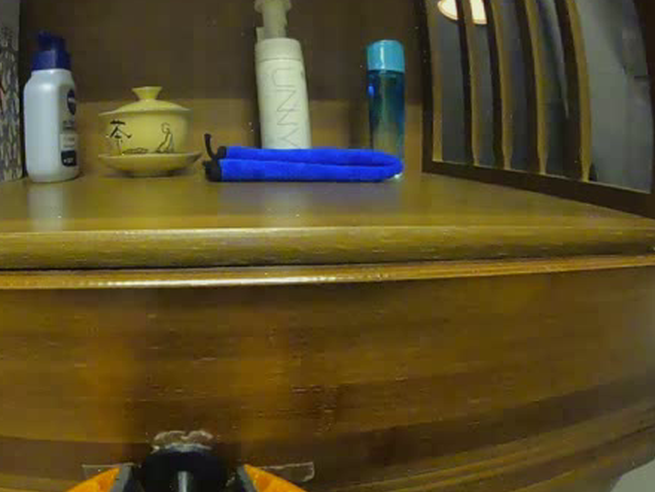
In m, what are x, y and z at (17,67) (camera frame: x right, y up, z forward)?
(-0.275, 0.202, 0.362)

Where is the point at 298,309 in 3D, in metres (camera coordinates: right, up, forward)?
(-0.008, -0.022, 0.146)

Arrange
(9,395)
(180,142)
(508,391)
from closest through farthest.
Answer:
(9,395) → (508,391) → (180,142)

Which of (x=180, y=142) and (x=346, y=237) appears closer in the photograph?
(x=346, y=237)

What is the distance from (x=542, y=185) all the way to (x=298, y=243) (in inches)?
10.26

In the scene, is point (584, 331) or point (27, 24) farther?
point (27, 24)

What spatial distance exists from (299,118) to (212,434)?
330mm

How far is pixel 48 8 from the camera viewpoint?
39.4 centimetres

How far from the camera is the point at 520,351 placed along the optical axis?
17.4 cm

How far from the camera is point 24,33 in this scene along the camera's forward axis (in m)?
0.393

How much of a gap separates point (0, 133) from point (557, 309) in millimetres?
419

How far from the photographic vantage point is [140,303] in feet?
0.433

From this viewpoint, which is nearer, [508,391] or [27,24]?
[508,391]

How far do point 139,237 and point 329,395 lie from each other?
85 mm

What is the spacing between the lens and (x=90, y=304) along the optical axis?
12.8cm

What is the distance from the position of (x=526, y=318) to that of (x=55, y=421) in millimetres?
171

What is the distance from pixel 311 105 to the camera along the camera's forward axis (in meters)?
0.494

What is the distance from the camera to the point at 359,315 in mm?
152

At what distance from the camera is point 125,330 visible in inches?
5.19

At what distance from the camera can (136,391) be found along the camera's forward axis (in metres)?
0.136

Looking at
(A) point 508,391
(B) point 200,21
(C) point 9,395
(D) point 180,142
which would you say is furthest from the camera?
(B) point 200,21

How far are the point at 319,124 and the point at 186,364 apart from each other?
408mm

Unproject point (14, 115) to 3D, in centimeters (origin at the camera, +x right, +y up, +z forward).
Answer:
(-27.5, 14.5, 36.4)
